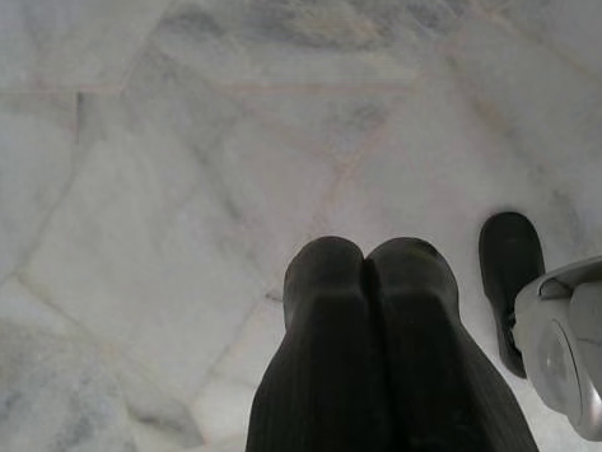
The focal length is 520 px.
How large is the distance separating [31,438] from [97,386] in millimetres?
132

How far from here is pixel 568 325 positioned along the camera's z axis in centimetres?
28.0

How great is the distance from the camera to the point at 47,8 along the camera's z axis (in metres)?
0.71

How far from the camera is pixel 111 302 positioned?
697mm

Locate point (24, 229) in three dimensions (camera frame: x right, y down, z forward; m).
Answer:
(-0.376, 0.006, 0.724)

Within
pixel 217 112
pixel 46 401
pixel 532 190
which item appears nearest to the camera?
pixel 532 190

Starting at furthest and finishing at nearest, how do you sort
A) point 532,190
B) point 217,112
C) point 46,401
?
point 46,401 → point 217,112 → point 532,190

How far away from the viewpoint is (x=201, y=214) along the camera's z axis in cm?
66.6

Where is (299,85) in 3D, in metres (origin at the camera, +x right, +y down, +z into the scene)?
(-0.001, -0.168, 0.632)

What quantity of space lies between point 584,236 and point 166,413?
0.56 m

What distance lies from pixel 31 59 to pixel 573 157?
697mm

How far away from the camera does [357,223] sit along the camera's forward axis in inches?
24.58

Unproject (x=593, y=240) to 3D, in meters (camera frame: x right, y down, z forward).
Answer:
(0.331, 0.016, 0.570)

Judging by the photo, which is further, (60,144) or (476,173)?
(60,144)

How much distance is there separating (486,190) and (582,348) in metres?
0.37

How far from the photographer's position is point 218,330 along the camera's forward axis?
0.67 m

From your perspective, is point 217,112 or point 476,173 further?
point 217,112

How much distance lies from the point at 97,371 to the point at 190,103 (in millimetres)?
376

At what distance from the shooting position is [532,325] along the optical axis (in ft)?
1.25

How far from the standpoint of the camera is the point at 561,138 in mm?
573

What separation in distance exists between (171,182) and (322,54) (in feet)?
0.81

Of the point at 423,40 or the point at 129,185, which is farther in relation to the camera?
the point at 129,185

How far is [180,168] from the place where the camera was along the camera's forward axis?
670mm
